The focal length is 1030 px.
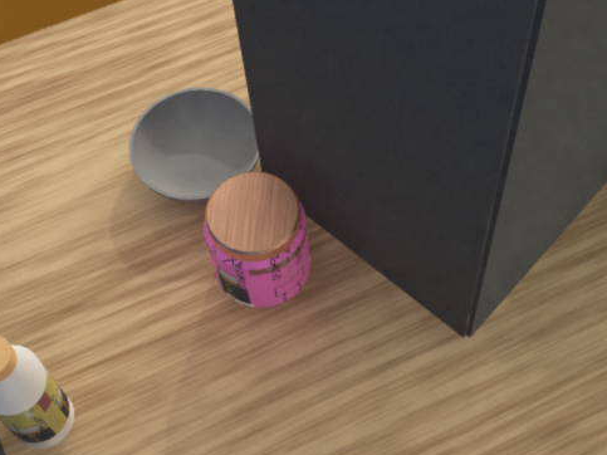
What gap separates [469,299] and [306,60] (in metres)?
0.22

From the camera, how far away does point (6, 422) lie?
75.1 centimetres

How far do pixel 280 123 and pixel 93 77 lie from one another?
0.27 meters

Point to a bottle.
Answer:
(19, 391)

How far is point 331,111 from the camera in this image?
70.5 centimetres

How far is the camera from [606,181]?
2.898ft

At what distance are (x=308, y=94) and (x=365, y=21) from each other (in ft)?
0.43

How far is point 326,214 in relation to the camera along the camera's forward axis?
2.794 feet

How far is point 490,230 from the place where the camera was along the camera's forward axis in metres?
0.67

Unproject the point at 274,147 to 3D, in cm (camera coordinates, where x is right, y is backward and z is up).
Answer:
(-2.3, -82.9, 6.4)

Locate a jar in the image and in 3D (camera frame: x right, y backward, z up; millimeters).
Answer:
(258, 239), at (-34, -770, -9)

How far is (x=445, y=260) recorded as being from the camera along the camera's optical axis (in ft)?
2.44

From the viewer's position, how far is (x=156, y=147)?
0.92 meters

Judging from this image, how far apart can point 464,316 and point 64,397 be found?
0.31 meters

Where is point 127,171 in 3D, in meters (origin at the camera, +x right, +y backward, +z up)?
(-0.156, -0.919, 0.050)

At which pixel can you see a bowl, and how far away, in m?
(192, 143), 0.924 m

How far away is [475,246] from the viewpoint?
69.3cm
